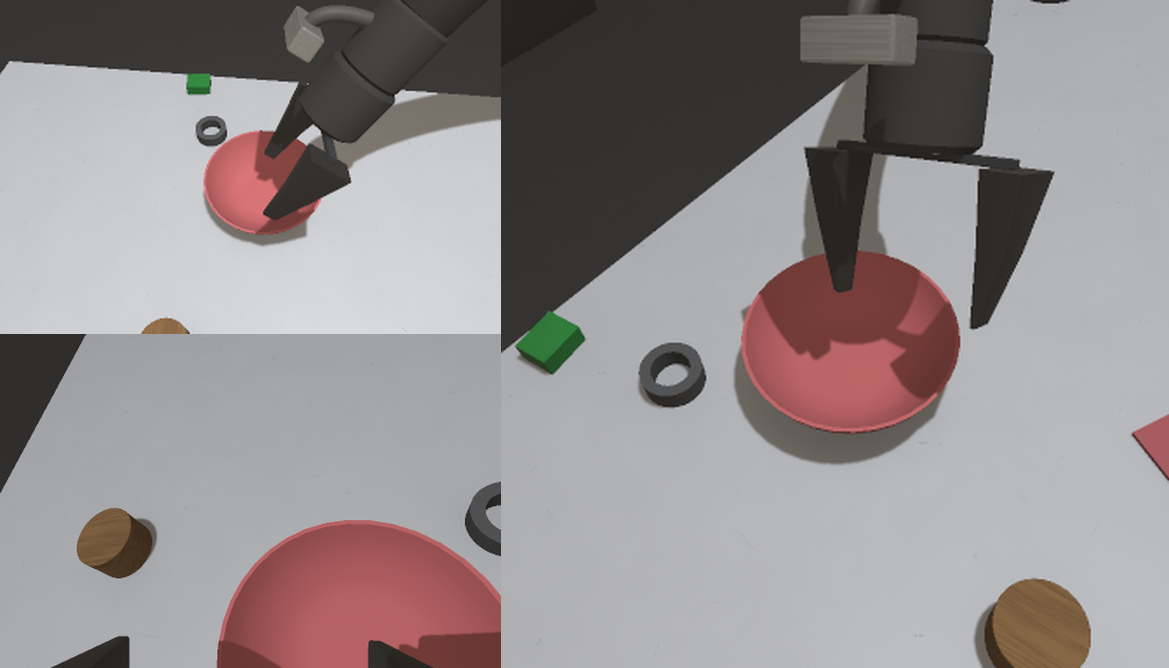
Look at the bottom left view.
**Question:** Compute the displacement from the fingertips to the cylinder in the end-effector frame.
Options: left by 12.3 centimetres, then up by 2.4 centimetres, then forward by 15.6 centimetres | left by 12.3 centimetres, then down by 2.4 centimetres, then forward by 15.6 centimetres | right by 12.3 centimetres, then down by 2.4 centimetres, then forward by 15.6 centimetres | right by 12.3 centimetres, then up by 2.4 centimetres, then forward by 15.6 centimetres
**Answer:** left by 12.3 centimetres, then up by 2.4 centimetres, then forward by 15.6 centimetres

